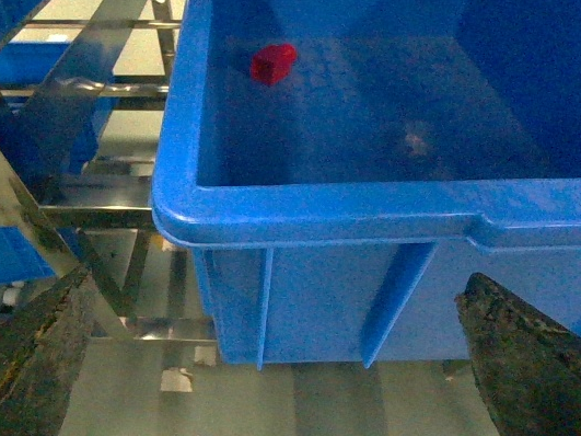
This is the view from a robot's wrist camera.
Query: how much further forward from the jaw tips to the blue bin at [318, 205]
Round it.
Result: Approx. 2 inches
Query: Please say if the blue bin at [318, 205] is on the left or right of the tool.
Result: Right
